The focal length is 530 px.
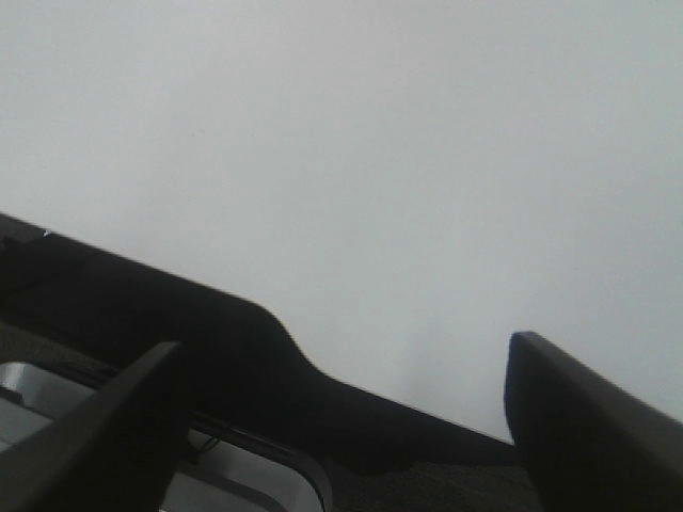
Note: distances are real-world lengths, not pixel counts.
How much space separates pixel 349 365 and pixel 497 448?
0.298ft

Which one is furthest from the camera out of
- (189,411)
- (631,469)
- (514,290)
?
(514,290)

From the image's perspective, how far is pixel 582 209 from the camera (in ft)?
1.025

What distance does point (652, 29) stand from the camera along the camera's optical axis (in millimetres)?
341

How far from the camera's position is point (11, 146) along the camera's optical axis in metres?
0.352

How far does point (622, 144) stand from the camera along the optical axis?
0.321 meters

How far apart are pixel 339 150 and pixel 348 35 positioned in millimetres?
82

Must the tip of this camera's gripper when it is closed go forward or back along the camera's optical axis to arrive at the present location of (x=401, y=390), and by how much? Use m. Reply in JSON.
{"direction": "forward", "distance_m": 0.174}

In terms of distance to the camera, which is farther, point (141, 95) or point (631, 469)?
point (141, 95)

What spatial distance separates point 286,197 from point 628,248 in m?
0.200

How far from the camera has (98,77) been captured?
14.17 inches

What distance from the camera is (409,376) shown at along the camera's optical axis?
29.5 centimetres

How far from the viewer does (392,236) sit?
0.317m

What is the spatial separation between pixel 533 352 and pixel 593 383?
13 mm

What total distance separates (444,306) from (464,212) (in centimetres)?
5.8

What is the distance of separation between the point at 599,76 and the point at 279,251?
0.740ft

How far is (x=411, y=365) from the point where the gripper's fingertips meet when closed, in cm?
18.4

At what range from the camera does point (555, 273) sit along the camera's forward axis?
11.95 inches

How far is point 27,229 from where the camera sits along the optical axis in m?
0.363

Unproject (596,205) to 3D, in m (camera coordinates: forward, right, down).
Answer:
(0.313, 0.148, -0.019)

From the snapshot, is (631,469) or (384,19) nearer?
(631,469)

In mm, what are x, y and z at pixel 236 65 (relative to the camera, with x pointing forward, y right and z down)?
(355, -70, -114)

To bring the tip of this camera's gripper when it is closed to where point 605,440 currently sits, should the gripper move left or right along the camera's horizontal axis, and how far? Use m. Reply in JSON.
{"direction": "right", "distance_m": 0.039}

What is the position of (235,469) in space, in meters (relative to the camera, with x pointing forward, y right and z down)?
(0.788, -0.156, 0.340)

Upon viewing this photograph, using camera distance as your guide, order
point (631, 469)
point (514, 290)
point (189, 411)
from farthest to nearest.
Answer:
point (514, 290) > point (189, 411) > point (631, 469)

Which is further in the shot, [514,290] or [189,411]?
[514,290]

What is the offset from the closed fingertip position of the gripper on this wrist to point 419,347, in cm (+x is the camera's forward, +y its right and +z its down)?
(17.8, 4.3, 3.0)
